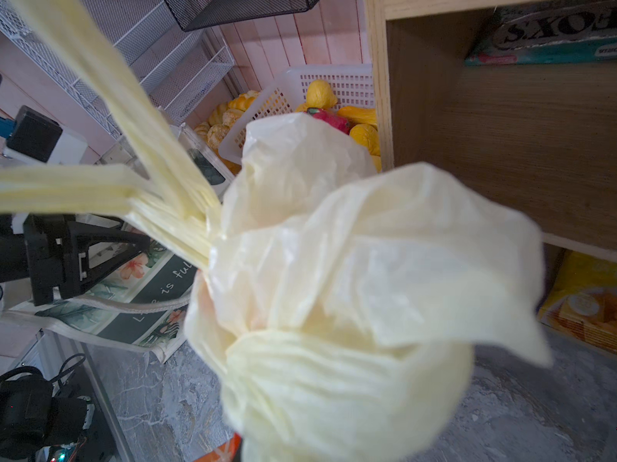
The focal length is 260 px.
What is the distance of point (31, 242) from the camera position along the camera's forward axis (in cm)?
18.5

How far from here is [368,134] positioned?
0.45m

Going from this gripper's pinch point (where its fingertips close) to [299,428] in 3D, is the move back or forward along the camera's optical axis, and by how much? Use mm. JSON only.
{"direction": "back", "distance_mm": 32}

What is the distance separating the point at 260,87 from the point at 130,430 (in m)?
0.78

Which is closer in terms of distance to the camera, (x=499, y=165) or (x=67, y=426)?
(x=499, y=165)

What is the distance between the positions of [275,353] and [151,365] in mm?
494

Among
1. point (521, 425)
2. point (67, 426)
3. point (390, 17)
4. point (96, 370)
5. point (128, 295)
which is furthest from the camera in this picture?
point (96, 370)

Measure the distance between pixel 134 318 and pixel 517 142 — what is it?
18.86 inches

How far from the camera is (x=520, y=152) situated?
23.8cm

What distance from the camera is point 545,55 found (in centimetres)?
26.6

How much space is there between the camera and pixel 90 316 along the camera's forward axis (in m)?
0.31

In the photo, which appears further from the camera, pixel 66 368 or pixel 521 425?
pixel 66 368

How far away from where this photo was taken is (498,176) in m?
0.23

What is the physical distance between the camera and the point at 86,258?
0.23 metres

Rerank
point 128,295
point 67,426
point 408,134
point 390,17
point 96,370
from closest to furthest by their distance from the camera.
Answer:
point 390,17 → point 408,134 → point 128,295 → point 67,426 → point 96,370

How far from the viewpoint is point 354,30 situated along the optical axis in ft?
1.59

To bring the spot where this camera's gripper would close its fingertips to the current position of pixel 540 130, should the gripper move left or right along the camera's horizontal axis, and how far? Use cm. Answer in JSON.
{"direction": "right", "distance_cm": 20.5}

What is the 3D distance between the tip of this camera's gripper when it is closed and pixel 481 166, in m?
0.24

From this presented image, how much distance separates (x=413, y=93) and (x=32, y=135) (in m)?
0.30

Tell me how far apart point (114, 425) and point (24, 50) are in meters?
0.62

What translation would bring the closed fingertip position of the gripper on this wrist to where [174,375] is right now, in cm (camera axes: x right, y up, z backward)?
(-21.4, -17.9, -32.0)

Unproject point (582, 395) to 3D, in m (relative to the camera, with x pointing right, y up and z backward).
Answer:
(0.260, -0.149, -0.289)

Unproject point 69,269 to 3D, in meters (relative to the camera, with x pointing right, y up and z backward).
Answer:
(-0.218, -0.033, -0.210)

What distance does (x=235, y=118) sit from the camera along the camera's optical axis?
633mm

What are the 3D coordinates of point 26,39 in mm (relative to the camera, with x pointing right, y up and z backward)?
(-463, 296, -363)

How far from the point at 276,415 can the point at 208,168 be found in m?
0.32

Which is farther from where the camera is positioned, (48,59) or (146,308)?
(48,59)
